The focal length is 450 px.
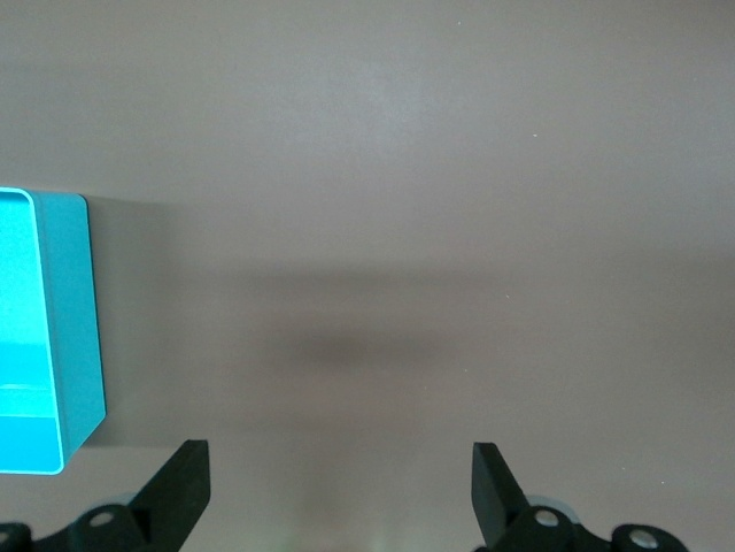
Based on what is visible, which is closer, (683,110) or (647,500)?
(683,110)

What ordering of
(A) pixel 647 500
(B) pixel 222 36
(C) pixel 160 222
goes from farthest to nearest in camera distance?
(A) pixel 647 500
(C) pixel 160 222
(B) pixel 222 36

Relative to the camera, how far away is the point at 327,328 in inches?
22.52

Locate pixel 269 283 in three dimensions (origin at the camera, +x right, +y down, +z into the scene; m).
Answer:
(-0.127, 0.003, 0.556)

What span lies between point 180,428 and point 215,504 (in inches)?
5.12

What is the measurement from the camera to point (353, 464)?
62.1 centimetres

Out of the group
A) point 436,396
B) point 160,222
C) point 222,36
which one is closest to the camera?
point 222,36

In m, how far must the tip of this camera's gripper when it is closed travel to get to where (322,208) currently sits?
0.401

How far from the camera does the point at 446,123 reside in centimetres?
50.9

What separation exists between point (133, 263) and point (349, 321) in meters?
0.278

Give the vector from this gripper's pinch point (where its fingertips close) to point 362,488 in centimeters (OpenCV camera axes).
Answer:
(-0.2, 23.2, 46.7)

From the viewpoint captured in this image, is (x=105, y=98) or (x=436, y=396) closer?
(x=105, y=98)

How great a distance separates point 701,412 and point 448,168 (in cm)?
48.0

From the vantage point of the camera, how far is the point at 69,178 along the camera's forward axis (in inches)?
20.54

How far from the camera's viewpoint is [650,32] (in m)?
0.488

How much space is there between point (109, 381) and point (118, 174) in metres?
0.273

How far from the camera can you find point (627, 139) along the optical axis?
51.5 centimetres

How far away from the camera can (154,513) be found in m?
0.115

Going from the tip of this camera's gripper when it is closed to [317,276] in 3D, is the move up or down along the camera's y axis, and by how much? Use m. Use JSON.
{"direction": "up", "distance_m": 0.068}

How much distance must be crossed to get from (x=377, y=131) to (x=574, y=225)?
0.867ft

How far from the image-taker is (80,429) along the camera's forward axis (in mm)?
544

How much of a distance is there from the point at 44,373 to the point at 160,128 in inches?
14.22

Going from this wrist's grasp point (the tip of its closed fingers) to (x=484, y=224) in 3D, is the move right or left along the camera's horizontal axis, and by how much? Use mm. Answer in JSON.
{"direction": "right", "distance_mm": 147}

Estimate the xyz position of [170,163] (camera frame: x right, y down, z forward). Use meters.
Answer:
(-0.235, -0.137, 0.518)

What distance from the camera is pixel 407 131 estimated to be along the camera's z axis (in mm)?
512

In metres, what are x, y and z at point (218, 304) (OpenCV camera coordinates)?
(-0.193, 0.029, 0.564)

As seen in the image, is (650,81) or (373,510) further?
(373,510)
